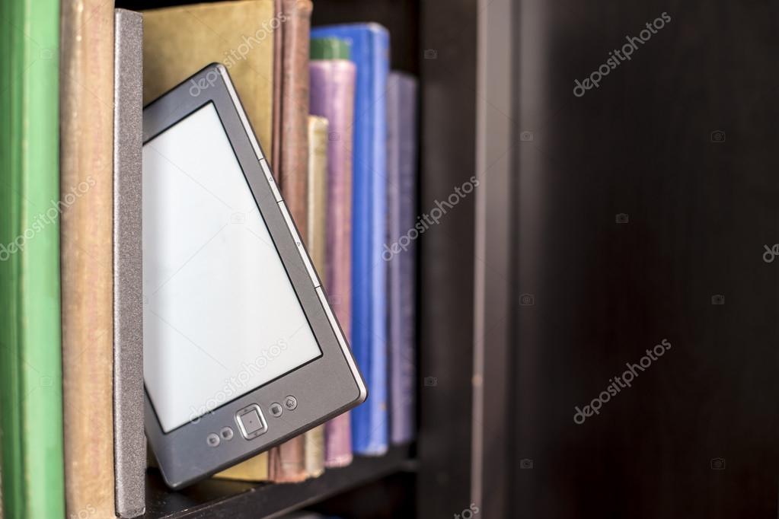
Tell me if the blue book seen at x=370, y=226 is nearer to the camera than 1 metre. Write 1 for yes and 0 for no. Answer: 1
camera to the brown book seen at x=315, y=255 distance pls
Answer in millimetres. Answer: 584 millimetres.
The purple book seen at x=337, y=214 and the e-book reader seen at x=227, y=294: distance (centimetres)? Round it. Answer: 9 centimetres.
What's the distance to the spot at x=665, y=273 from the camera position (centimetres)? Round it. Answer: 57 centimetres.
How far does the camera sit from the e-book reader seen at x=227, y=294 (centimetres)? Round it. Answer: 54 centimetres.
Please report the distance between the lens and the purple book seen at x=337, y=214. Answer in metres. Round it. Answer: 0.61 metres.
